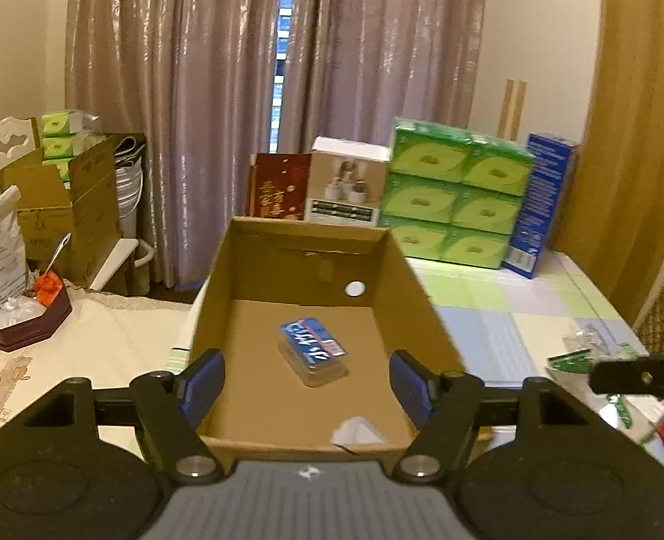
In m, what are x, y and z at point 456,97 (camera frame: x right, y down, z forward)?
(0.534, -0.722, 1.443)

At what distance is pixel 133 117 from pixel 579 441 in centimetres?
176.9

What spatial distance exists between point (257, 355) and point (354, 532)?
407 millimetres

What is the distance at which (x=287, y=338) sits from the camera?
1.422 feet

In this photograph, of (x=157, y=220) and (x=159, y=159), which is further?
(x=157, y=220)

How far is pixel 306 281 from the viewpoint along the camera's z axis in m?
0.519

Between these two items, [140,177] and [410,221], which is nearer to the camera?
[410,221]

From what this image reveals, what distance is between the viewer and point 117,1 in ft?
3.763

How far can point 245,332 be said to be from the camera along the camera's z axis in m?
0.470

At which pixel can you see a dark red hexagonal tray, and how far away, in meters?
(23, 329), 0.664 meters

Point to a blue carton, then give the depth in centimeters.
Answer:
(542, 204), 63.9 centimeters

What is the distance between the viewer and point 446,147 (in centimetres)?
59.5

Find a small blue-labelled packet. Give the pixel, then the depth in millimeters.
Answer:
(312, 349), 418 millimeters

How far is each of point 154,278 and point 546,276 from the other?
1.587 meters

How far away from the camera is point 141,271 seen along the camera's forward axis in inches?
58.02

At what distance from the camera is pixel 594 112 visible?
674mm

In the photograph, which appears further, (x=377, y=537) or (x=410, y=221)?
(x=410, y=221)

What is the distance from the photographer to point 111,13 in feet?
3.855

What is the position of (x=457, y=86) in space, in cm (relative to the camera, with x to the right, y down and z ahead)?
(54.0, -76.4, 141.9)

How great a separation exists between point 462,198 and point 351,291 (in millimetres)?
277

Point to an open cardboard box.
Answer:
(219, 286)
